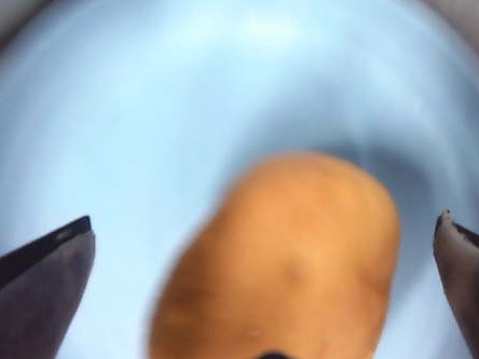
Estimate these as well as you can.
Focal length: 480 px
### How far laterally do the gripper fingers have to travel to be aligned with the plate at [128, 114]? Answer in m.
0.053 metres to the left to line up with the plate at [128, 114].

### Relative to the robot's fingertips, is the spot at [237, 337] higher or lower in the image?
The spot at [237, 337] is lower in the image.

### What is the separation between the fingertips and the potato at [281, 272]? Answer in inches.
The gap is 0.7 inches.

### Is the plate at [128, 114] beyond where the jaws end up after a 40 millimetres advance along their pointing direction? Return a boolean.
true

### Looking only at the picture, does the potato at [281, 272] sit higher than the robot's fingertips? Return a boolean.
False.

